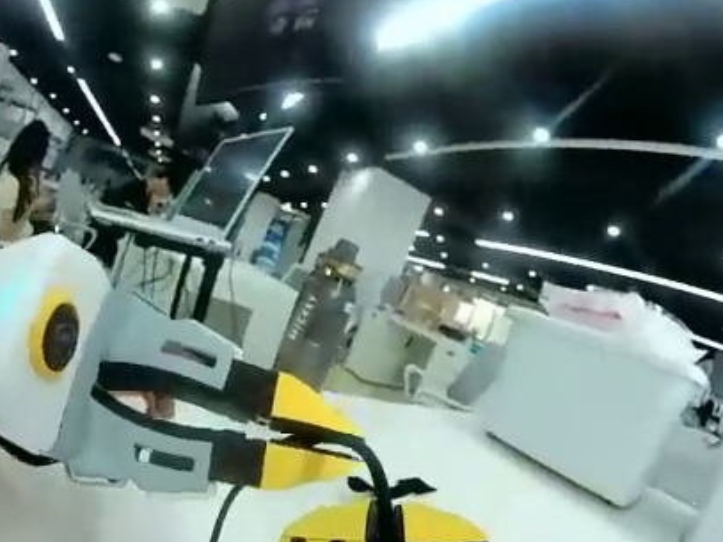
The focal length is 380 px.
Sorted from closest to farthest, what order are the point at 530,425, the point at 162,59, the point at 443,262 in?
the point at 530,425 → the point at 162,59 → the point at 443,262

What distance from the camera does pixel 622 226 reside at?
3.66 metres

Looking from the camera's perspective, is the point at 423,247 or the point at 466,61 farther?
the point at 423,247

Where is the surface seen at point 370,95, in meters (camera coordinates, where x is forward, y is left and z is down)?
(3.899, -0.062, -1.987)

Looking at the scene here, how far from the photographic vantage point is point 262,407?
0.15 m

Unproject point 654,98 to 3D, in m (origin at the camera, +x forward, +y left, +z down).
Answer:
(1.878, -2.027, -1.350)

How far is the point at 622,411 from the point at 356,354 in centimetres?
352.6

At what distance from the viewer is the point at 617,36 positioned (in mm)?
1642

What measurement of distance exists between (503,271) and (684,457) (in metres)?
4.70

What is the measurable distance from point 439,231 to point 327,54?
5.06 meters

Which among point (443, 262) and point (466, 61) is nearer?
point (466, 61)

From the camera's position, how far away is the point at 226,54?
0.82 metres

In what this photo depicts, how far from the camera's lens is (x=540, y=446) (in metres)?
0.59

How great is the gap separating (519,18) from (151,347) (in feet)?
9.31

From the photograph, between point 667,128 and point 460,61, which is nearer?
point 667,128

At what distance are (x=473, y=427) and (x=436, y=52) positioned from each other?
3.08 metres

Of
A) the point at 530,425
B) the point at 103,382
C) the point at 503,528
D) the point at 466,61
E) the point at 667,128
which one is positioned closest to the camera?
the point at 103,382

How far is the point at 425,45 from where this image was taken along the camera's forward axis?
2.78 meters

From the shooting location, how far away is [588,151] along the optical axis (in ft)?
9.78

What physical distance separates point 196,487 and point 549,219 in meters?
5.16

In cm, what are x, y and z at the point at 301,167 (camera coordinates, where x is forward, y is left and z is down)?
(559.7, 93.8, -159.7)

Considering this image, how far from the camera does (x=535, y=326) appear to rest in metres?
0.67

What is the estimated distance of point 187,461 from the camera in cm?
12.5
